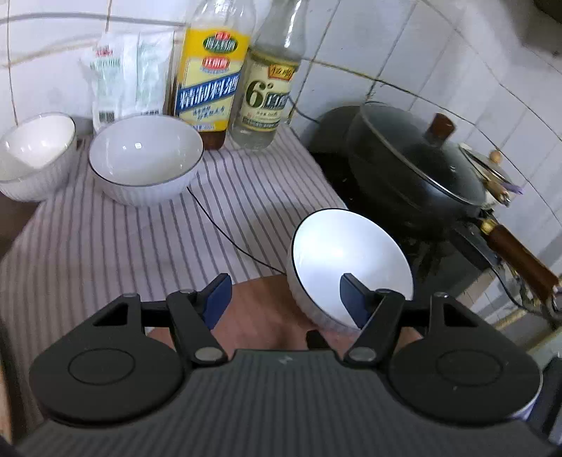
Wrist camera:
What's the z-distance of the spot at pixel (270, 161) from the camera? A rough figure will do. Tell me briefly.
Seen from the camera, the spot at pixel (270, 161) lies at a depth of 0.36 m.
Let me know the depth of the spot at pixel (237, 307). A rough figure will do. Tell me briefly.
The spot at pixel (237, 307) lies at roughly 0.21 m from the camera.
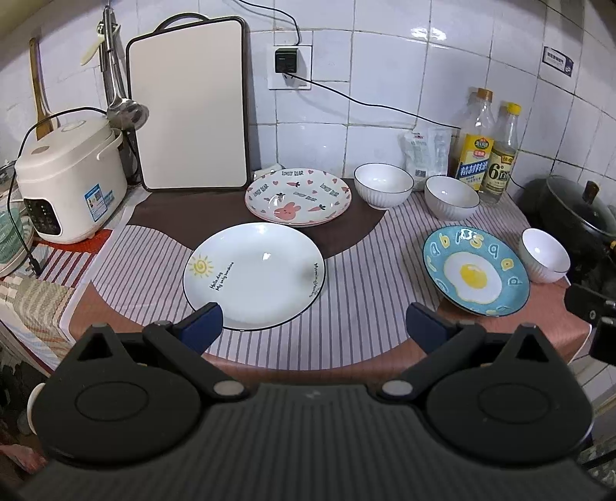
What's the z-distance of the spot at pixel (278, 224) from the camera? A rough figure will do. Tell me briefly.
Seen from the camera, the spot at pixel (278, 224) lies at a depth of 0.47 m.
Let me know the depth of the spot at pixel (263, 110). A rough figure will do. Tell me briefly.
The spot at pixel (263, 110) lies at roughly 0.56 m from the camera.
